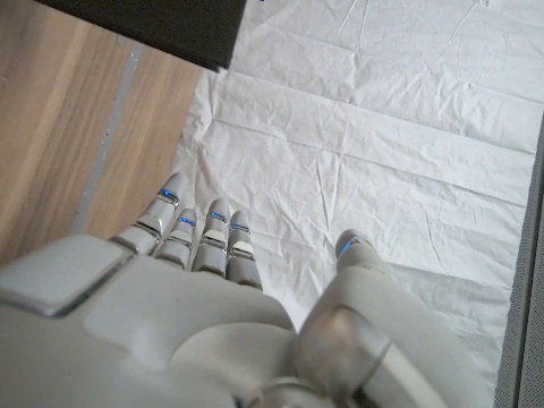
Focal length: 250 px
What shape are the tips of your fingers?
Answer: The tips of my fingers are rounded.
depth from camera for pixel (207, 137)
In millimeters, please. No need to be exact.
Answer: 530
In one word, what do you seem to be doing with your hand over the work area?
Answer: Reaching
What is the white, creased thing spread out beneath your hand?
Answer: It is a wrinkled sheet of white cloth-like material.
what depth is the spot @ (163, 23) at
In millimeters, please. No need to be exact.
Answer: 102
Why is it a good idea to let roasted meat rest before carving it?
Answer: So it keeps its juices
